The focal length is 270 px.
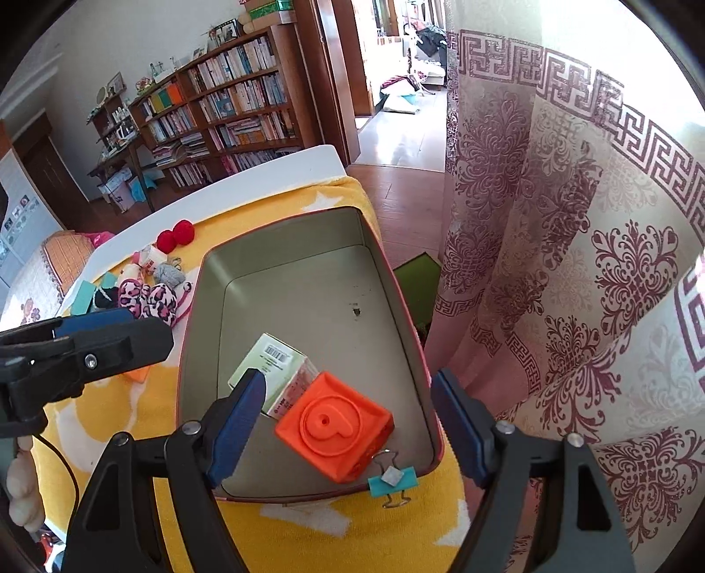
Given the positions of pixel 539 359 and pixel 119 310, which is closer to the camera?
pixel 119 310

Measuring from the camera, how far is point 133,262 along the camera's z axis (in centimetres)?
36.5

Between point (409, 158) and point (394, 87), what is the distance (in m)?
1.44

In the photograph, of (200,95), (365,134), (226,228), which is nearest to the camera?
(226,228)

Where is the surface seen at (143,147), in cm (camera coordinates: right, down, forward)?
(-197.5, -148.6, 174.3)

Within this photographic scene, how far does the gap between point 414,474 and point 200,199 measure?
0.60 m

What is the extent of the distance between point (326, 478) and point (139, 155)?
122.87 inches

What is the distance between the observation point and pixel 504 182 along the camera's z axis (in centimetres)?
23.7

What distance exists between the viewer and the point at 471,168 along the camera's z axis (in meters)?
0.24

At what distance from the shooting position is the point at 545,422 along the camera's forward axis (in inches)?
5.66

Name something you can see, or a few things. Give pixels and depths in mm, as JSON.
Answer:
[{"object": "teal binder clip", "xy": [392, 481], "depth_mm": 112}, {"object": "orange cube", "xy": [335, 426], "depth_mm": 144}, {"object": "tin floor", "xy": [309, 300], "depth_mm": 268}, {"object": "bookshelf", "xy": [229, 110], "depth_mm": 1320}]

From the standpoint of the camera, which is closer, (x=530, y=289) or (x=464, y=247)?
(x=530, y=289)

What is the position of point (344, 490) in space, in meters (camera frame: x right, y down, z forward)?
(-0.001, 0.103, 0.121)

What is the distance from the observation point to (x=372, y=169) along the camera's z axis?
1663 mm

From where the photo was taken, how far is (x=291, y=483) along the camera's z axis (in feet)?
0.55

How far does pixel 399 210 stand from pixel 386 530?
141.5 centimetres

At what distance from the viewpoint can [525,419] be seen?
0.18 metres

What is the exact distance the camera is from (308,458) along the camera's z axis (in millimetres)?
135
